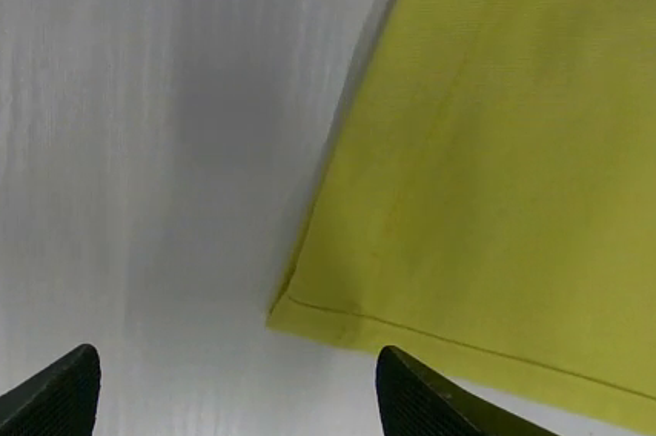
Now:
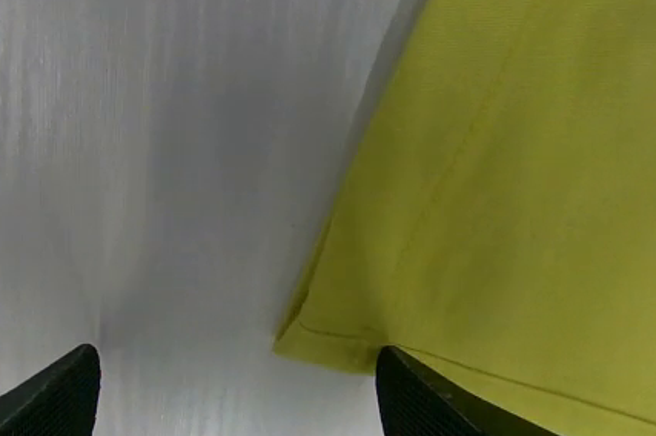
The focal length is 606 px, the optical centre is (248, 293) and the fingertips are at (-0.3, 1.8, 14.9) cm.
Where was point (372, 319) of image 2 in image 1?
[357, 294]
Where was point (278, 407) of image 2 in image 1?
[272, 379]
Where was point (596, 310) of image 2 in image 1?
[559, 282]
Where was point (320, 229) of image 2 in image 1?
[306, 210]
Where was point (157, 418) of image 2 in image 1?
[158, 394]
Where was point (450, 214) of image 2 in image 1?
[424, 195]
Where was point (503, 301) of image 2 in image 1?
[474, 276]
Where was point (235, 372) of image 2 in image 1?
[231, 345]
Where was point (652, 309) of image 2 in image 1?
[608, 280]
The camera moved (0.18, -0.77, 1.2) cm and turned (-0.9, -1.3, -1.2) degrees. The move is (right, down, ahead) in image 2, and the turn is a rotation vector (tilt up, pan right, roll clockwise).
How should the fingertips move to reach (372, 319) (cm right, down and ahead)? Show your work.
Match in image 1: (357, 294)
Lens distortion: small
Corrected for the turn = (357, 294) rotated by (0.9, 1.3, 1.2) degrees = (371, 287)
Disparity in y = 287 - 319 = -32 px
Pixels from centre = 287 - 293 = -6 px
Depth = (focal length · move down - pixels from centre · move ahead) / disparity = (606 · (-0.77) - (-6) · 1.2) / (-32) = (-466.62 - (-7.2)) / (-32) = -459.42 / (-32) = 14.4 cm
Right of the camera = (x - centre x) · depth / focal length = (372 - 248) · 14.4 / 606 = 2.9 cm
Down from the camera = (y - centre y) · depth / focal length = (319 - 293) · 14.4 / 606 = 0.6 cm
From the fingertips = (right, down, depth) - fingertips = (2.9, 0.6, 14.4) - (-0.3, 1.8, 14.9) = (3.2, -1.2, -0.5) cm
Between the fingers? maybe
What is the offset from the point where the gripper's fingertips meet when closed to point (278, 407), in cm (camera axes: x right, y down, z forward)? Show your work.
Match in image 1: (272, 379)
Lens distortion: small
Corrected for the turn = (272, 379) rotated by (0.9, 1.3, 1.2) degrees = (284, 370)
Disparity in y = 370 - 407 = -37 px
Pixels from centre = 370 - 293 = 77 px
Depth = (focal length · move down - pixels from centre · move ahead) / disparity = (606 · (-0.77) - 77 · 1.2) / (-37) = (-466.62 - 92.4) / (-37) = -559.02 / (-37) = 15.1 cm
Right of the camera = (x - centre x) · depth / focal length = (278 - 248) · 15.1 / 606 = 0.7 cm
Down from the camera = (y - centre y) · depth / focal length = (407 - 293) · 15.1 / 606 = 2.8 cm
From the fingertips = (right, down, depth) - fingertips = (0.7, 2.8, 15.1) - (-0.3, 1.8, 14.9) = (1.0, 1.0, 0.2) cm
Between the fingers? yes
